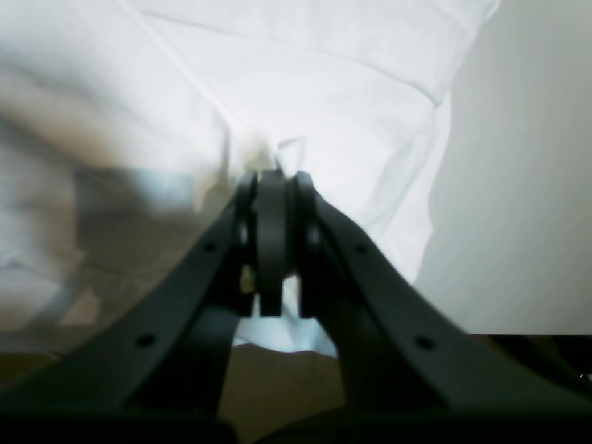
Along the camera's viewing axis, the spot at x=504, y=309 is 10.2 inches out.
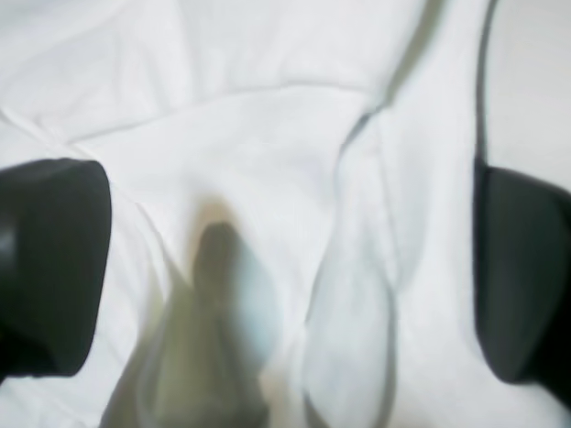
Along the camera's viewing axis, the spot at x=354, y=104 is 4.7 inches out.
